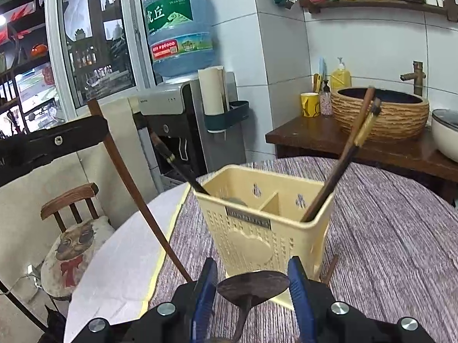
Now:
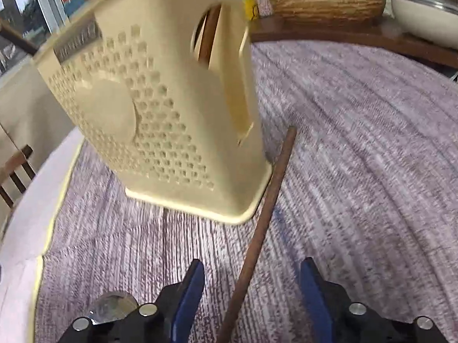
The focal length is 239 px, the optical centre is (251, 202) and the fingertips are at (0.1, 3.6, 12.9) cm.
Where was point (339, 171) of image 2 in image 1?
[356, 290]
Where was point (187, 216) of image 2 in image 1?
[271, 302]
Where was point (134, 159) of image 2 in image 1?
[250, 269]
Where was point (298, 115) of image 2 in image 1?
[341, 247]
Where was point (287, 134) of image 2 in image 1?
[332, 261]
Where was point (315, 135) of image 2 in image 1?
[349, 264]
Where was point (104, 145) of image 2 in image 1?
[231, 255]
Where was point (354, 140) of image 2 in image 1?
[370, 269]
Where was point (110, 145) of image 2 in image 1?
[238, 258]
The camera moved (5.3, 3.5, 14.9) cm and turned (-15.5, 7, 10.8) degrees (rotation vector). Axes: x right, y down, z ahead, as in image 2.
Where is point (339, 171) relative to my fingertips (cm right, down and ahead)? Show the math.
Match in image 1: (356, 290)
Lens distortion: too large to triangulate
Depth ≈ 17.3 cm
Right of the camera ≈ 6.7 cm
Down from the camera ≈ -2.4 cm
From the fingertips = (right, down, depth) - fingertips = (6.7, -2.4, 17.3) - (0.1, 3.6, 12.9) = (6.6, -6.0, 4.4) cm
Would the fingertips close on that exact spot? no
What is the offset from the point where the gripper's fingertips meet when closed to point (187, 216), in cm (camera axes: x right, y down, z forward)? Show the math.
Match in image 1: (271, 302)
Lens distortion: too large to triangulate
Depth ≈ 17.7 cm
Right of the camera = (x - centre x) × depth / focal length = (187 - 251) × 17.7 / 239 = -4.7 cm
Down from the camera = (y - centre y) × depth / focal length = (216 - 202) × 17.7 / 239 = 1.0 cm
From the fingertips = (right, down, depth) - fingertips = (-4.7, 1.0, 17.7) - (0.1, 3.6, 12.9) = (-4.8, -2.6, 4.8) cm
Would the fingertips close on that exact spot? no
